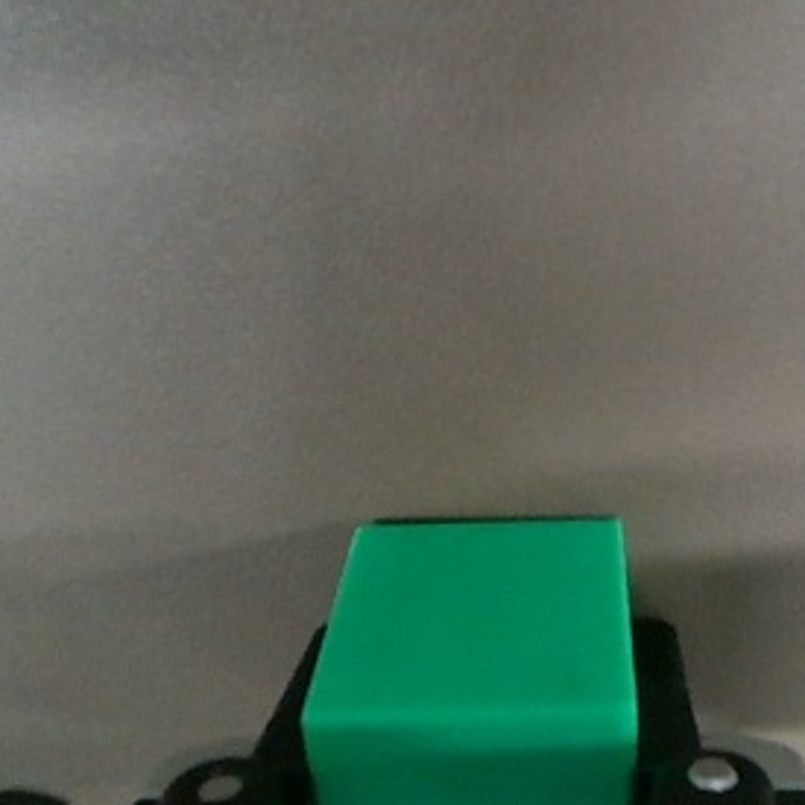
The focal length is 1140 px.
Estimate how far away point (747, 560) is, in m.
0.145
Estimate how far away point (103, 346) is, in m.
0.137
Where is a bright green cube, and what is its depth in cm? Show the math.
Pixel: (475, 706)
Opposite edges: (306, 738), (636, 732)
Span in pixels = sqrt((636 - 306)^2 + (738 - 732)^2) = 330 px
True span ≈ 3.3 cm
Depth = focal length * true span / span in pixels = 1140 * 3.3 / 330 = 11.4 cm
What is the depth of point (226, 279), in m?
0.133
